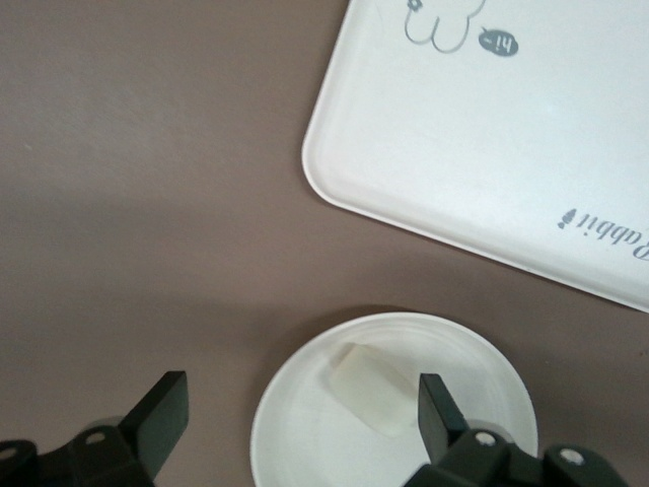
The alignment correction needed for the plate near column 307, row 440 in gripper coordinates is 0.2 in to the left and 3.5 in down.
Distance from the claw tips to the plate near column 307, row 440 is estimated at 5.7 in.
